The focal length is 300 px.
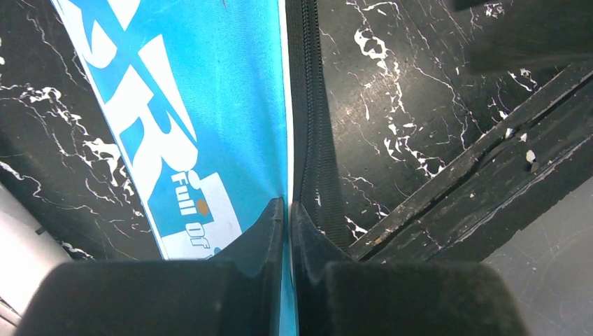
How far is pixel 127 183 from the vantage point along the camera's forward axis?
349mm

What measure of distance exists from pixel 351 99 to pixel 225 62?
8.84 inches

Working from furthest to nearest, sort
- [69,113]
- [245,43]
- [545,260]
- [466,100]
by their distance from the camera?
[545,260] > [466,100] > [69,113] > [245,43]

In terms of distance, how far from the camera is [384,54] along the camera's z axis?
1.117ft

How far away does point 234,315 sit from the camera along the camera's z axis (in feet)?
0.143

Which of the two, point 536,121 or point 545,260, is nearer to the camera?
point 536,121

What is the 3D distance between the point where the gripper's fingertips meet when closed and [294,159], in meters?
0.026

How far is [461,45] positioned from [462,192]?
0.611 feet

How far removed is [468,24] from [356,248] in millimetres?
300

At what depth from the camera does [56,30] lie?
301mm

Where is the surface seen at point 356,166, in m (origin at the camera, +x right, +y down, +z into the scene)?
(0.081, -0.006, 0.373)

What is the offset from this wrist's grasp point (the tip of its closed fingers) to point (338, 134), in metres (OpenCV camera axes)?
(0.058, -0.061, 0.210)

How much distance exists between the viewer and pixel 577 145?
0.398m

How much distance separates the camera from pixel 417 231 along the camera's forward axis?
410mm

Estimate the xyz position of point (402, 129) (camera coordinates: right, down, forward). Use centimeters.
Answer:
(13.5, -5.1, 36.6)

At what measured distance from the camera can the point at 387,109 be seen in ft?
1.174

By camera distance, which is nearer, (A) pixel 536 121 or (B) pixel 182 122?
(B) pixel 182 122

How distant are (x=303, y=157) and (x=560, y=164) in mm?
441

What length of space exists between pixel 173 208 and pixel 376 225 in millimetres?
282

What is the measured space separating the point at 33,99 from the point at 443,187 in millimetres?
489

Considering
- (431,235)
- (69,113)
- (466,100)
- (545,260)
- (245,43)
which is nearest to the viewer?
(245,43)

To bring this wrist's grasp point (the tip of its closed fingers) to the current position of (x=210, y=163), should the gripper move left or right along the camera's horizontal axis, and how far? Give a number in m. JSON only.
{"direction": "left", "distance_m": 0.043}

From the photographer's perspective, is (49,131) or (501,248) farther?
(501,248)

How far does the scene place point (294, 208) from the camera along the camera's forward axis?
0.130m

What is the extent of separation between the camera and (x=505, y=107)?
1.222 feet

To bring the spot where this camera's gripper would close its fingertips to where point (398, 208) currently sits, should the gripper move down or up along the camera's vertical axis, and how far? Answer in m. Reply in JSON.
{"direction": "down", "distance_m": 0.032}

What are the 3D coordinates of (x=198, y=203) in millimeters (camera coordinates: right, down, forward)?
(-56, 19, 183)
